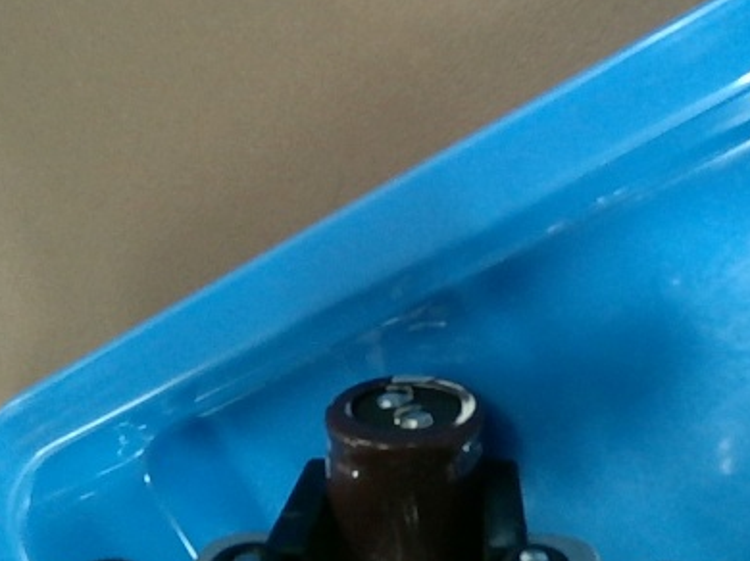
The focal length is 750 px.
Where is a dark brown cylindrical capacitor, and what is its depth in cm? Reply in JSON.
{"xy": [404, 433], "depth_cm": 12.8}
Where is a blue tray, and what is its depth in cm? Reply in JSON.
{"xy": [645, 260], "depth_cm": 13.9}
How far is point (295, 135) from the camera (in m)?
0.153
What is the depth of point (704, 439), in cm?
14.6
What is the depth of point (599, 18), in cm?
13.5
